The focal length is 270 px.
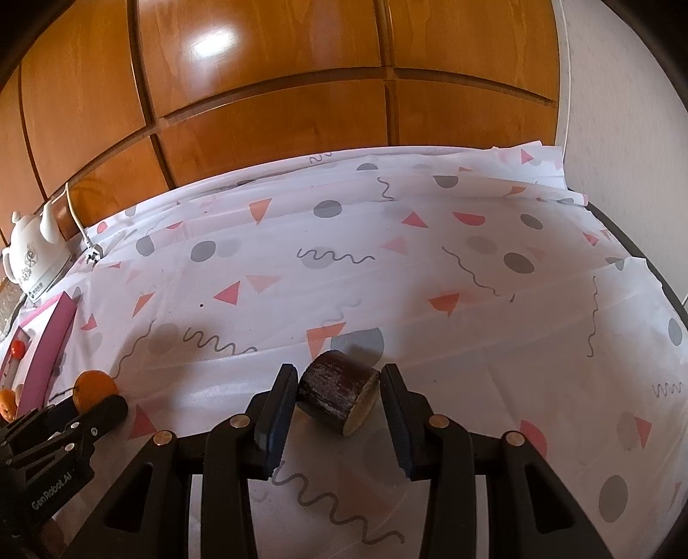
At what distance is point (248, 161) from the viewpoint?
371 mm

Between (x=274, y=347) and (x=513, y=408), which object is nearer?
(x=513, y=408)

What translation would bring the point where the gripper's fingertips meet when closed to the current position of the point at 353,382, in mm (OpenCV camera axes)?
(5, -3, -25)

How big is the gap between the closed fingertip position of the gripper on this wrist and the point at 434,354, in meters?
0.059

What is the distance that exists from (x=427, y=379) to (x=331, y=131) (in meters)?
0.380

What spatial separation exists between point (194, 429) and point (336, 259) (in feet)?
0.551

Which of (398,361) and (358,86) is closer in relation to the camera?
(398,361)

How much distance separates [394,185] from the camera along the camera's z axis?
26.3 centimetres

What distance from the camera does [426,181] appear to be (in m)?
0.259

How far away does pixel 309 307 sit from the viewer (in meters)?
0.186

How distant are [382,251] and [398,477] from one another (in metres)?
0.174

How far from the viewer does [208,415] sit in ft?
0.430

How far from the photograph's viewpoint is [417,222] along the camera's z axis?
0.248m

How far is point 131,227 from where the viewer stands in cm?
35.6

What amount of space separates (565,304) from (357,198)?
230 mm

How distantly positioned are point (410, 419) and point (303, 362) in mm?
87

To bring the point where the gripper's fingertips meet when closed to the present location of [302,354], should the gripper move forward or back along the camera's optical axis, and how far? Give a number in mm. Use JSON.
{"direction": "forward", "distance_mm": 28}

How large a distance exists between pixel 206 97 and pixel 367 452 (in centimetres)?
47.3

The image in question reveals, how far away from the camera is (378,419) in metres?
0.124

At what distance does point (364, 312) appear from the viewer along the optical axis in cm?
17.6

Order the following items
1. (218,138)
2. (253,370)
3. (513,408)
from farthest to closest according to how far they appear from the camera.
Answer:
1. (218,138)
2. (253,370)
3. (513,408)

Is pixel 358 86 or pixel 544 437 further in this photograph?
pixel 358 86

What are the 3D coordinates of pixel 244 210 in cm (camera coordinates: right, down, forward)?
(-10.1, -9.8, 26.4)

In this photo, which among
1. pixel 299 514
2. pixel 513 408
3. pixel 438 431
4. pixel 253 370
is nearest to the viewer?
pixel 438 431

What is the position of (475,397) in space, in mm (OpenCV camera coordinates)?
(75, 53, 123)

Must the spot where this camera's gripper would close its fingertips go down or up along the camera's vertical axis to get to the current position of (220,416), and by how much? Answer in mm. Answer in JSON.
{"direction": "down", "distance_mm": 30}

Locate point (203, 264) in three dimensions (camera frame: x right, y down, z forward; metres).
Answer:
(-0.136, -0.036, 0.242)
